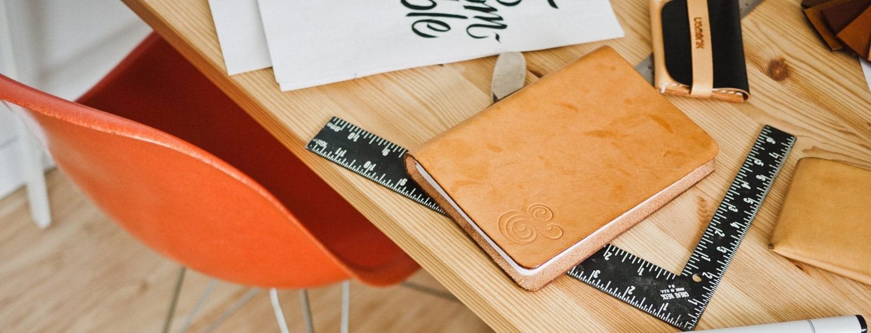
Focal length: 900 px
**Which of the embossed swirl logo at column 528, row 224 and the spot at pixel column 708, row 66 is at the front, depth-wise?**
the embossed swirl logo at column 528, row 224

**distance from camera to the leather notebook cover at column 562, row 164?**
about 642 millimeters

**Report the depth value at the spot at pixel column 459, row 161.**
about 633 millimeters

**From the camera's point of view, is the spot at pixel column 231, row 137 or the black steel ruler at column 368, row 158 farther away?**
the spot at pixel column 231, row 137

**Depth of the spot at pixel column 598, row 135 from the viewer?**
about 660 millimeters

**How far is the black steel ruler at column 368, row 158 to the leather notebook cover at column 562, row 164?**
about 146 millimeters

